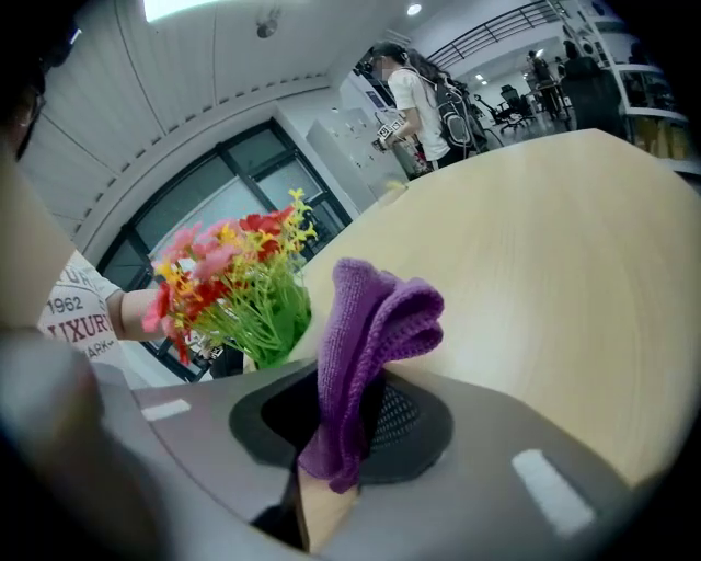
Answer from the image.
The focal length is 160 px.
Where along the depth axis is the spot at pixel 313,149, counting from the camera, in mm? 2033 millimeters
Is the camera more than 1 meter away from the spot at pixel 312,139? Yes
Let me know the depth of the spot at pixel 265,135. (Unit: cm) 208 centimeters
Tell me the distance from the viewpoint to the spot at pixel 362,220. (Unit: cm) 72 centimeters
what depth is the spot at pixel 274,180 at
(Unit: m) 2.20 meters
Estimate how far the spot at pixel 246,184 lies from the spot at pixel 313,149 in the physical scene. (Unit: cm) 110 centimeters
